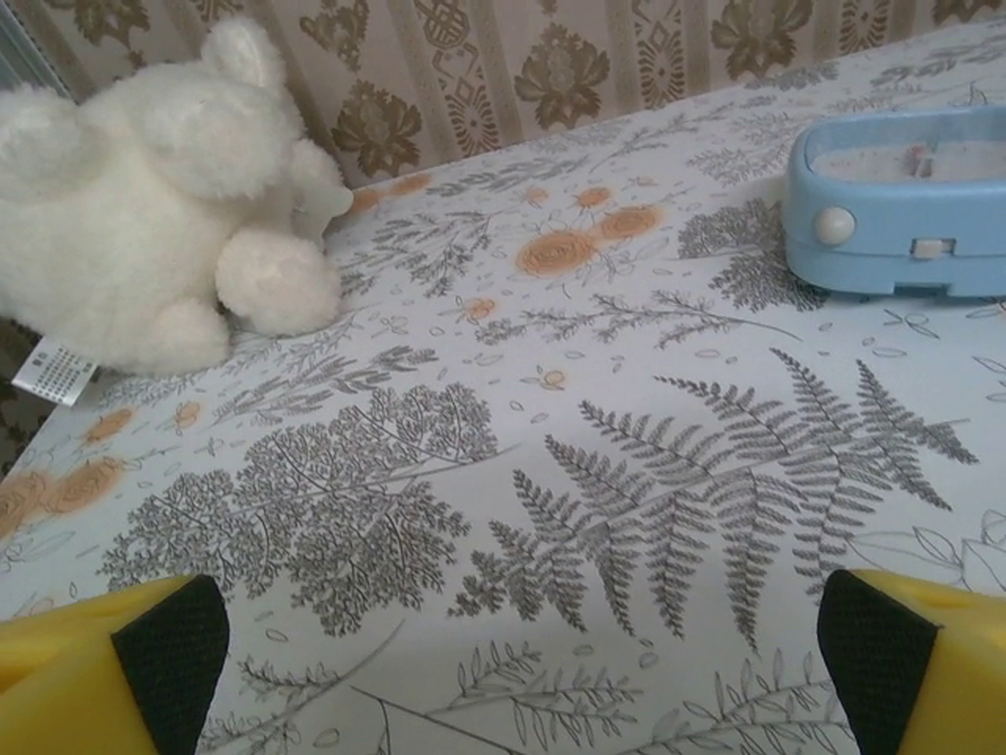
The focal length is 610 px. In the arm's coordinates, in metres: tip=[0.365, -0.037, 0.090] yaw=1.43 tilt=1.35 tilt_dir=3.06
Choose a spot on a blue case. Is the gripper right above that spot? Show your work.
Blue case: pixel (904, 205)
Going straight down, the gripper lands: below the picture
Error right in the picture ≈ 0.120 m
Error up in the picture ≈ 0.133 m
Picture right, in the arm's axes = (cos(yaw), sin(yaw)) = (cos(1.43), sin(1.43)) = (0.140, 0.990)
Picture up, in the arm's axes = (-sin(yaw), cos(yaw)) = (-0.990, 0.140)
Move = error right · picture right + error up · picture up = 0.120 · (0.140, 0.990) + 0.133 · (-0.990, 0.140) = (-0.115, 0.137) m
Goal = tip + move = (0.365, -0.037) + (-0.115, 0.137) = (0.250, 0.100) m
Length of the move = √((-0.115)² + 0.137²) = 0.179 m
Lined up (within 0.02 m)? 0.179 ≥ 0.02, so no
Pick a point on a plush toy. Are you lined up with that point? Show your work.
Plush toy: pixel (150, 189)
Going straight down, the gripper lands: below the picture
Error right in the picture ≈ -0.162 m
Error up in the picture ≈ 0.212 m
Picture right, in the arm's axes = (cos(yaw), sin(yaw)) = (cos(1.43), sin(1.43)) = (0.140, 0.990)
Picture up, in the arm's axes = (-sin(yaw), cos(yaw)) = (-0.990, 0.140)
Move = error right · picture right + error up · picture up = -0.162 · (0.140, 0.990) + 0.212 · (-0.990, 0.140) = (-0.233, -0.131) m
Goal = tip + move = (0.365, -0.037) + (-0.233, -0.131) = (0.132, -0.168) m
Length of the move = √((-0.233)² + (-0.131)²) = 0.267 m
Lined up (within 0.02 m)? 0.267 ≥ 0.02, so no
